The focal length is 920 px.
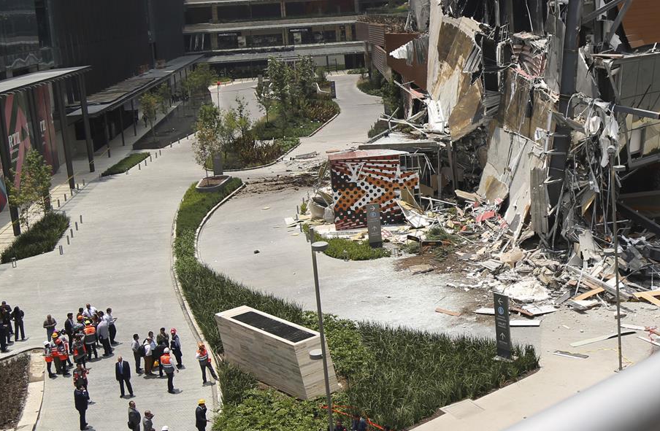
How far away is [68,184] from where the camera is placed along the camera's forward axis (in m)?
53.6

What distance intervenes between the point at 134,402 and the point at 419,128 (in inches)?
1008

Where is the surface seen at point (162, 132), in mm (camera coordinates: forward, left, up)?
(75900, 13846, 6881)

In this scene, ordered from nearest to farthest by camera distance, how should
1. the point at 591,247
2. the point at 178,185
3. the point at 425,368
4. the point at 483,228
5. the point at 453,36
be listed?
the point at 425,368
the point at 591,247
the point at 483,228
the point at 453,36
the point at 178,185

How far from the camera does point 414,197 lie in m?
40.4

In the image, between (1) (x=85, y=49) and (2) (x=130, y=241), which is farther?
(1) (x=85, y=49)

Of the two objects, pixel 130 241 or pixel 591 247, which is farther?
pixel 130 241

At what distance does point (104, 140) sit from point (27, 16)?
57.0 feet

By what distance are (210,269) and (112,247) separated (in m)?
6.69

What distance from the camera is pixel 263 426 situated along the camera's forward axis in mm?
21279

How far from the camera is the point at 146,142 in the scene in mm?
70484

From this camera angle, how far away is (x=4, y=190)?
4725cm

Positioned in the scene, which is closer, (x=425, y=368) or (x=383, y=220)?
(x=425, y=368)

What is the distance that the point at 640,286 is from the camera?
28698mm

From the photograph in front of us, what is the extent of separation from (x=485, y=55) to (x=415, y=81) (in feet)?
38.8

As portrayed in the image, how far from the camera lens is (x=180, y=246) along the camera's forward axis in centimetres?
3831

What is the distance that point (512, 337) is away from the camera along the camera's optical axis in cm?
2599

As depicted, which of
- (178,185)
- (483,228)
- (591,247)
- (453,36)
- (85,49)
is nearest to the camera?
(591,247)

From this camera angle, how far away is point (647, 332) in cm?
2527

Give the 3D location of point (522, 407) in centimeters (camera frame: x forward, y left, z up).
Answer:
(2076, -433, -433)

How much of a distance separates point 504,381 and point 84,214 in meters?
29.5

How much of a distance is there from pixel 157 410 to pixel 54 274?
14539 millimetres

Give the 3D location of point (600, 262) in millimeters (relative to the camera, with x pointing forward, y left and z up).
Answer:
(29769, -8768, -1513)
